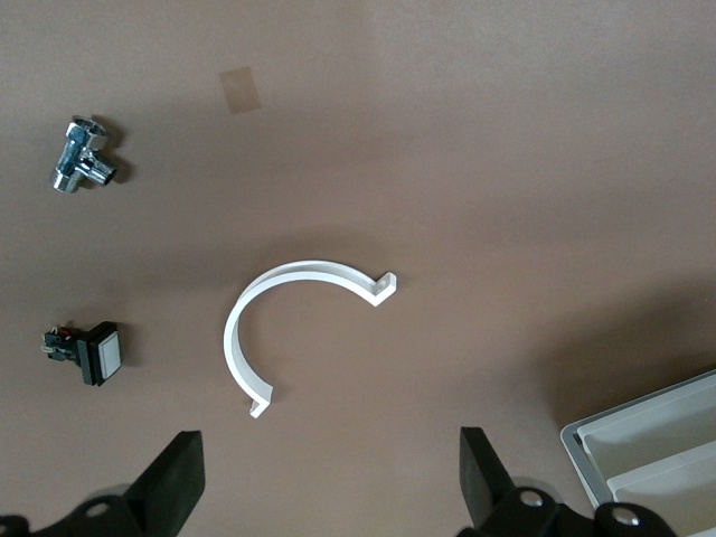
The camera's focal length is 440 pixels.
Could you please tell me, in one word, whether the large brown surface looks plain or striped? Plain
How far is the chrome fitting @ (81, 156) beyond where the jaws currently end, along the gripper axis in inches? Close to 6.6 in.
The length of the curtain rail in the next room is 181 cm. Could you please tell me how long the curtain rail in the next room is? The curtain rail in the next room is 181 cm long.
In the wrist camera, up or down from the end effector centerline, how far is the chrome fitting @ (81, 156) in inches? Moving 5.3 in up aligns it.
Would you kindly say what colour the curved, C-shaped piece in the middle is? The curved piece is white.
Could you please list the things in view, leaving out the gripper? Metal fitting, curved piece, switch-like part, divided tray
